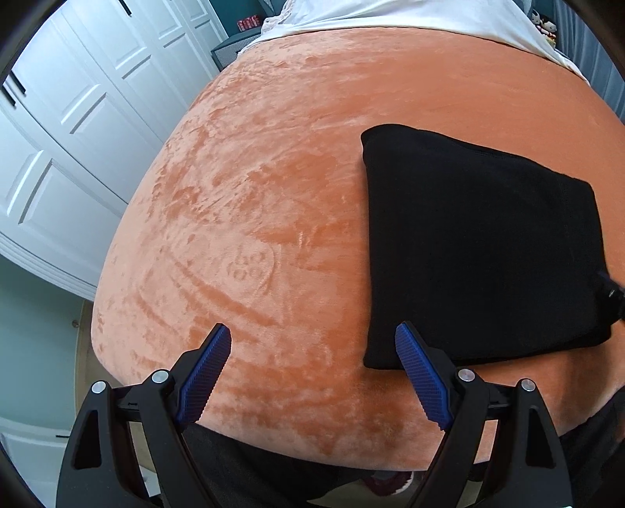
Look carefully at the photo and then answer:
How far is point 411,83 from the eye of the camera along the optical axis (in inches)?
13.04

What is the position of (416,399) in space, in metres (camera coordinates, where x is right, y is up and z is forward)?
(0.082, -0.111, 0.160)

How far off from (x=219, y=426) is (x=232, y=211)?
0.815 feet

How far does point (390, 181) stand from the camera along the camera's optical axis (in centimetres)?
22.0

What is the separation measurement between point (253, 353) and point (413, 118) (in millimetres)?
365

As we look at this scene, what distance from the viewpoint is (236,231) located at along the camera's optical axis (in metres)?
0.271

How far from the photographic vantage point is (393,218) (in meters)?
0.207

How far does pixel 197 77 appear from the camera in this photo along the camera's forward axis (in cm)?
111.1

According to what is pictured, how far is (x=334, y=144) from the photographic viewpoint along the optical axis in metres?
0.298

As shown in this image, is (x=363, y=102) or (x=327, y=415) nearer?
(x=327, y=415)

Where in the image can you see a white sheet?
(410, 15)

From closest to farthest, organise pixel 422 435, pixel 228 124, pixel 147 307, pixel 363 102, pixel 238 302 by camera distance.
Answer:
pixel 422 435, pixel 238 302, pixel 147 307, pixel 363 102, pixel 228 124

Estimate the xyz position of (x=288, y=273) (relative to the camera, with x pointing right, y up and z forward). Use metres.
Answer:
(-0.025, -0.011, 0.231)

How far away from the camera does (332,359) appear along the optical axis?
18.9 cm

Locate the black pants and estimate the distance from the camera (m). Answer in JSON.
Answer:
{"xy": [480, 250], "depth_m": 0.172}

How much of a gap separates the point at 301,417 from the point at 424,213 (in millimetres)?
206

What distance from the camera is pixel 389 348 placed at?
0.541 ft

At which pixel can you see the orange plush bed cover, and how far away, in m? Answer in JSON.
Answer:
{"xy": [273, 187], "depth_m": 0.289}

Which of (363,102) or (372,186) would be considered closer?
(372,186)

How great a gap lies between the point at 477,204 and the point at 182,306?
1.071 feet
